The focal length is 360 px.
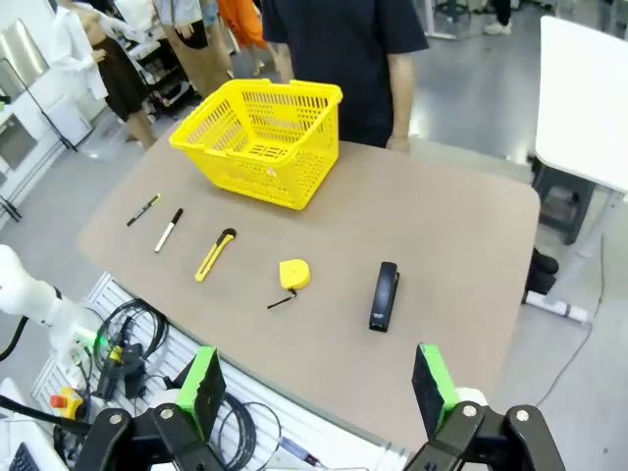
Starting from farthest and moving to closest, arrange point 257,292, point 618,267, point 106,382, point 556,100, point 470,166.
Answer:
point 470,166
point 618,267
point 556,100
point 106,382
point 257,292

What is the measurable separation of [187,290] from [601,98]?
1349 millimetres

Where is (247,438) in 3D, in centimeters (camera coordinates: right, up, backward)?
(-14.1, -40.5, -66.9)

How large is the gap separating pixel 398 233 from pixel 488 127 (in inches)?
74.07

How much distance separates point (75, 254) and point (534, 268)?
9.822 feet

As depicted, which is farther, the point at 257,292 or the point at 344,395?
the point at 257,292

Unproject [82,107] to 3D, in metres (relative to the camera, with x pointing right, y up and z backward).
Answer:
(-2.799, 1.674, -3.445)

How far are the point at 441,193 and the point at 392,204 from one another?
0.112 metres

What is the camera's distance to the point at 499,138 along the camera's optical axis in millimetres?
2028

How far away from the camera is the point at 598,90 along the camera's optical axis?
2.763 ft

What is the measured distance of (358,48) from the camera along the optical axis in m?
0.808

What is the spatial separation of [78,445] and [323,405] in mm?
711

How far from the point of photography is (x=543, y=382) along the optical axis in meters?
1.211

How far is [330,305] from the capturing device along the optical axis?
654 millimetres

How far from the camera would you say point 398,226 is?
71.5 cm

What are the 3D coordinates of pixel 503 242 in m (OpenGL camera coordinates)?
(0.373, 0.006, -0.636)

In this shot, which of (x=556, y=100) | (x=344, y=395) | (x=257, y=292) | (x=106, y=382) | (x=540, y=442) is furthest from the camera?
(x=556, y=100)

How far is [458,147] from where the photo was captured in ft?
6.742

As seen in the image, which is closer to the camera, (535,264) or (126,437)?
(126,437)

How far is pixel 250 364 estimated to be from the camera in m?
0.625

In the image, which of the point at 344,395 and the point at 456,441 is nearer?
the point at 456,441

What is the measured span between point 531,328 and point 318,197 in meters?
1.196

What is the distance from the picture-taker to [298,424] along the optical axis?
0.676 meters
